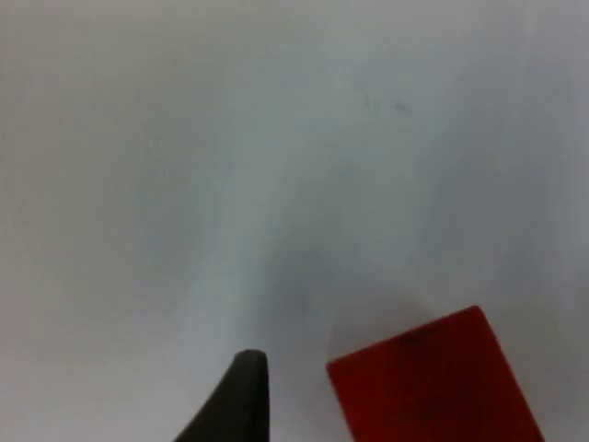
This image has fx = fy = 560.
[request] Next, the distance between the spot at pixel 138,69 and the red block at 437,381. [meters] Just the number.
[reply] 0.190
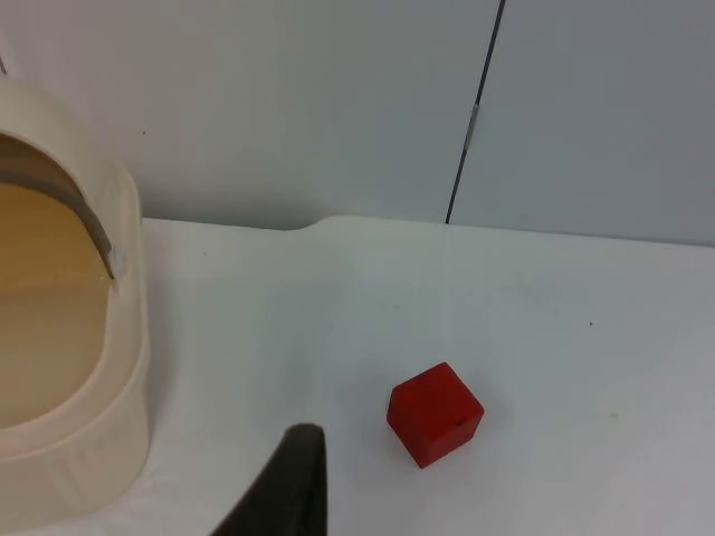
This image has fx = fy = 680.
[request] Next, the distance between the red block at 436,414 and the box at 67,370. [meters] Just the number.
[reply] 0.297
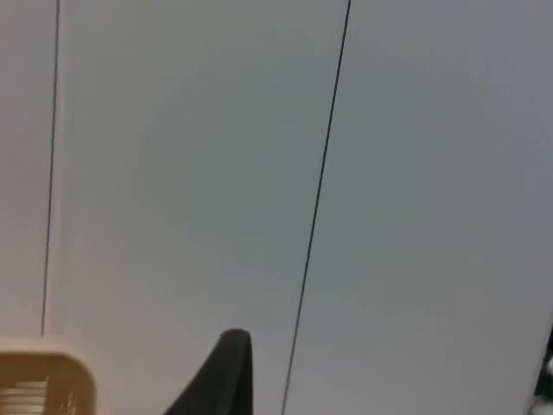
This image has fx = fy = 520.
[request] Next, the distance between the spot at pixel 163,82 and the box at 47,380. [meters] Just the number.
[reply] 0.423
